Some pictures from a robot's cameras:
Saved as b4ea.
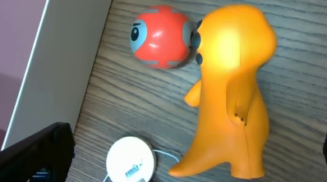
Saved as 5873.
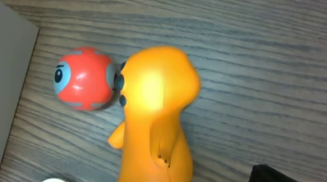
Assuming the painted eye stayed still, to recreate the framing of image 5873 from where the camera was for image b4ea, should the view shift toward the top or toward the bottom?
toward the top
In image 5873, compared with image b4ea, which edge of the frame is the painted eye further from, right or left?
right
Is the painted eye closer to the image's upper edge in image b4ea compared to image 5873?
yes
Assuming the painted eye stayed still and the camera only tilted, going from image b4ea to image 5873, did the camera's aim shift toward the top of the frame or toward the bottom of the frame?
toward the top of the frame
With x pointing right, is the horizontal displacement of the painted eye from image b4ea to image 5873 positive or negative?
negative
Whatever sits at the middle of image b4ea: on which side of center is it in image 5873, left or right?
left
